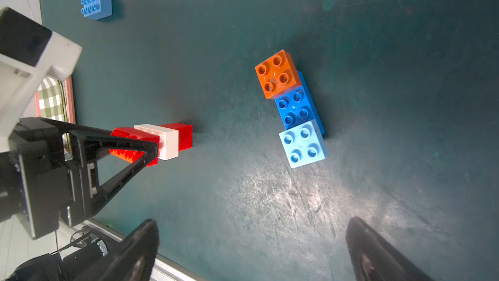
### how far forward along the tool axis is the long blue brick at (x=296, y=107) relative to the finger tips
Roughly 4.5 inches ahead of the tips.

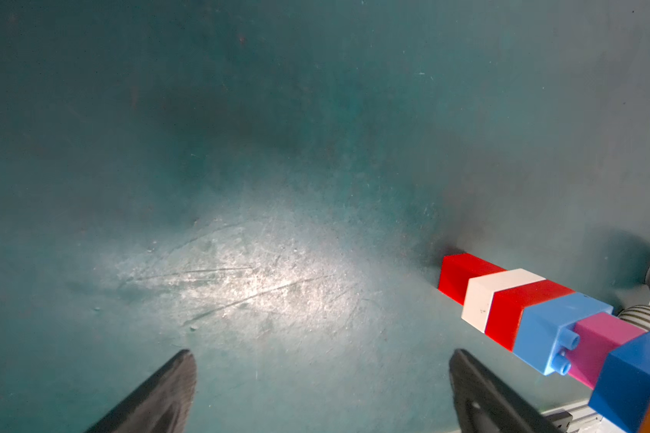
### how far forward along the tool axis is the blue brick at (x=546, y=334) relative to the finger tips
Roughly 1.8 inches ahead of the tips.

